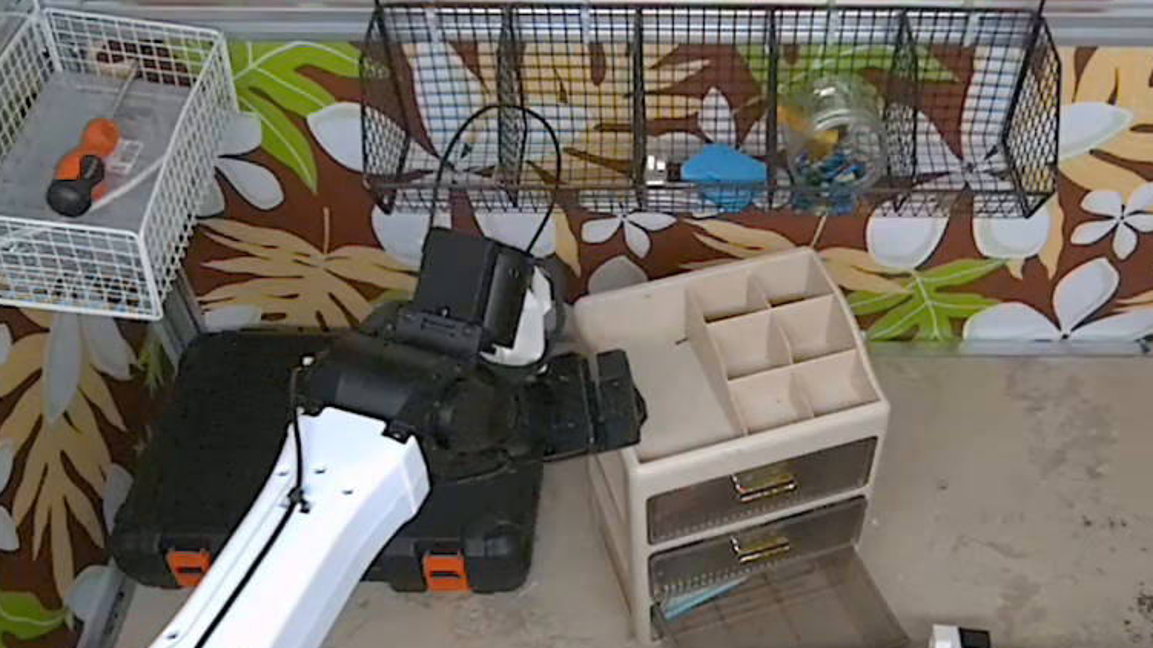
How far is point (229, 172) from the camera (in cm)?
109.6
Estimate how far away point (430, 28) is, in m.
0.939
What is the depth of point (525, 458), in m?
0.747
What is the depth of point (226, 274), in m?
1.188
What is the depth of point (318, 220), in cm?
114.5
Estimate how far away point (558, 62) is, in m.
0.970
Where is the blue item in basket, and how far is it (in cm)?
(723, 172), 96.9 cm
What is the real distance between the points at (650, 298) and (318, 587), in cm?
44.4
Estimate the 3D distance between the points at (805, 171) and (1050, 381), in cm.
41.1
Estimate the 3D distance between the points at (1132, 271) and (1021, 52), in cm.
33.4
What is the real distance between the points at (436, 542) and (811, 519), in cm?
32.8
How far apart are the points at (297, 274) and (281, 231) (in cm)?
5.8
